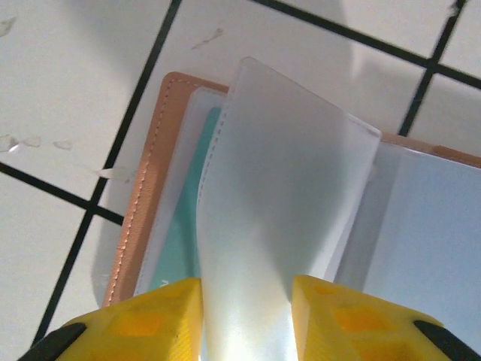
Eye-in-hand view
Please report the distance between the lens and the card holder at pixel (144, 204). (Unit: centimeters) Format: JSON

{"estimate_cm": 11.5}

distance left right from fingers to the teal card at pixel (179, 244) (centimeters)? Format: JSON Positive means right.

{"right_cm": -2.6}

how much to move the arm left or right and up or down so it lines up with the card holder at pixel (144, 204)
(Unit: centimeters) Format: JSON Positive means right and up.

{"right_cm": -3.9, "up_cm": 1.4}

